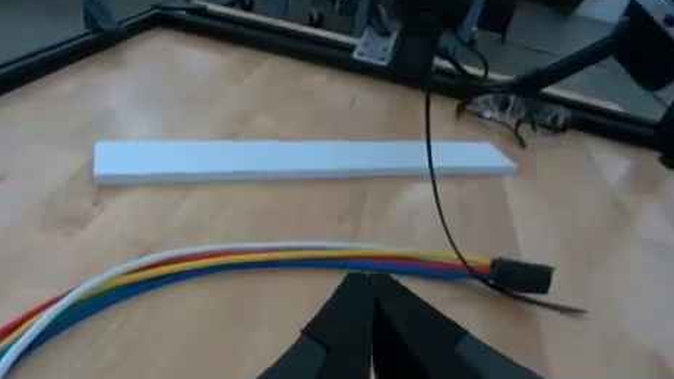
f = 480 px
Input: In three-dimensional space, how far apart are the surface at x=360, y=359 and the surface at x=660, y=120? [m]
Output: 0.726
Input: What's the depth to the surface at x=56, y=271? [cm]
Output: 26.4
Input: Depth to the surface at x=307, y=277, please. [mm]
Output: 303
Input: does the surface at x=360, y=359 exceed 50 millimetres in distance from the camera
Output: yes
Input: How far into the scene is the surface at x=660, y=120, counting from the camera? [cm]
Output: 64.1
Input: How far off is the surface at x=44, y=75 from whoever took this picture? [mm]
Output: 467
